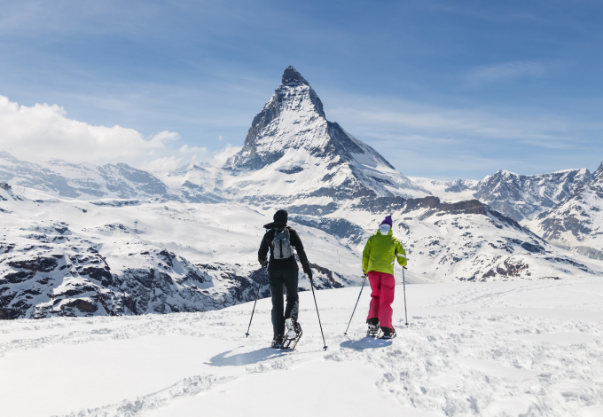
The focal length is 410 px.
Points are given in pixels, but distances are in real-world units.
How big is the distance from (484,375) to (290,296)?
4.48 m

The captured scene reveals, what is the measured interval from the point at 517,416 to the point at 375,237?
21.1ft

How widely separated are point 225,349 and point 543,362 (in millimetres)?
6269

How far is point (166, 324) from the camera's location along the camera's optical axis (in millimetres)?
12797

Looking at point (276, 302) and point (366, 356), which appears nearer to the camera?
point (366, 356)

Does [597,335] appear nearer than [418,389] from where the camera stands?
No

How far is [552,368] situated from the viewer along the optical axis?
276 inches

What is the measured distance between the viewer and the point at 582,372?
674cm

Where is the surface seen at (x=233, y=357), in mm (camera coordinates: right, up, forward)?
(-1345, -2962, 8102)

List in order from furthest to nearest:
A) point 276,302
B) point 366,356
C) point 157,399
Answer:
point 276,302 > point 366,356 > point 157,399

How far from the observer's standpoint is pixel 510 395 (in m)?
5.65

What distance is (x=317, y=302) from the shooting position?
20859 millimetres

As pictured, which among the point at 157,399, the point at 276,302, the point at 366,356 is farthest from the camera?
the point at 276,302

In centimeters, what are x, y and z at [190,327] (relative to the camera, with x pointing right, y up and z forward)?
(-324, -347, 1189)

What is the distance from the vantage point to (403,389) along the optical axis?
5836 millimetres

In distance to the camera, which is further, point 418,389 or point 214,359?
point 214,359

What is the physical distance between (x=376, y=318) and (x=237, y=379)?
5.12 meters

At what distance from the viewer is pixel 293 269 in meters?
9.45

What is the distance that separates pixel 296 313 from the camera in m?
9.52

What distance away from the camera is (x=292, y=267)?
9.41 meters

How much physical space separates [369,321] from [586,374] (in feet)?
16.1

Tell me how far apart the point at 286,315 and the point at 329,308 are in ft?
31.2

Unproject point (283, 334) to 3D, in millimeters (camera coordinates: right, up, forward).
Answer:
(-417, -2878, 9375)
